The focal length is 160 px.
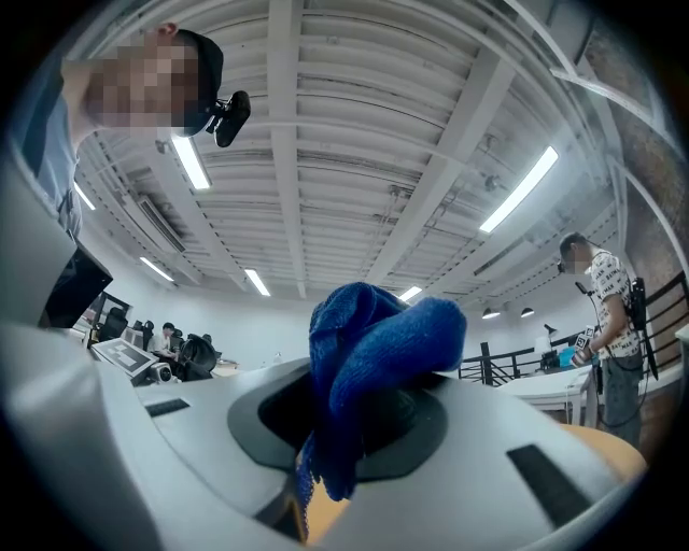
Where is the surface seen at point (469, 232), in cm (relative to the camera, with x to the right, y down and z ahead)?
(205.0, -65.9, 221.1)

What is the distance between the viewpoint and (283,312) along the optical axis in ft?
11.954

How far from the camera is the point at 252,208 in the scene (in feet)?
6.752

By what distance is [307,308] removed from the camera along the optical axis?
3.788 meters

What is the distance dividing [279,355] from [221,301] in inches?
103.52

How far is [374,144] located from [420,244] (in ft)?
5.797

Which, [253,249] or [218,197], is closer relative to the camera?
[218,197]

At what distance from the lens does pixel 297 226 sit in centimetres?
209.8

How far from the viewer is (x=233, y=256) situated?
10.175 ft

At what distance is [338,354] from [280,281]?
4.254 m

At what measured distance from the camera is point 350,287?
0.092m

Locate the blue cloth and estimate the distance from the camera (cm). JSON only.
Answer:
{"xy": [365, 372], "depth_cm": 6.6}

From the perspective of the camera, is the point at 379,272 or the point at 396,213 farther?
the point at 379,272

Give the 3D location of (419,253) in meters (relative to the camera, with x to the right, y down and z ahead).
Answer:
(1.373, -0.365, 2.778)

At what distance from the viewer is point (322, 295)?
399.8 cm

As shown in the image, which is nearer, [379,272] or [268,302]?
[379,272]

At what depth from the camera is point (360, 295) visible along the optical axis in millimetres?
90

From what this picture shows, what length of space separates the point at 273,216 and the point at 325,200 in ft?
2.757
